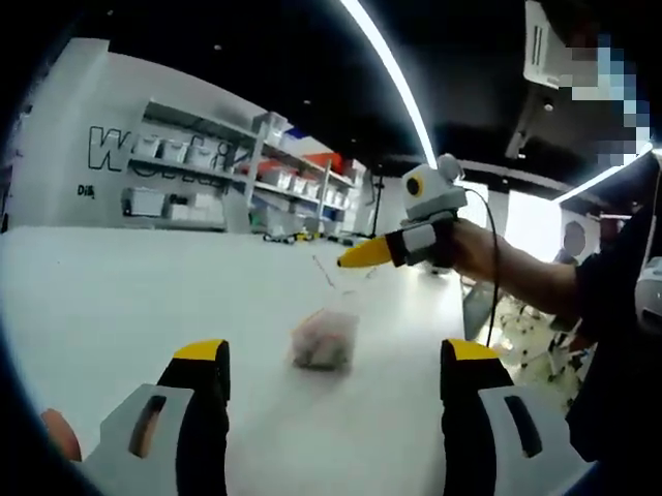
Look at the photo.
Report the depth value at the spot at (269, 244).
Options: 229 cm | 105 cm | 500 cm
105 cm

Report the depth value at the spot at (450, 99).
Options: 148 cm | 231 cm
231 cm

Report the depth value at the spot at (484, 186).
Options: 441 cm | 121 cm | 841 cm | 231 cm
441 cm

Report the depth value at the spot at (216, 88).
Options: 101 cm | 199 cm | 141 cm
199 cm

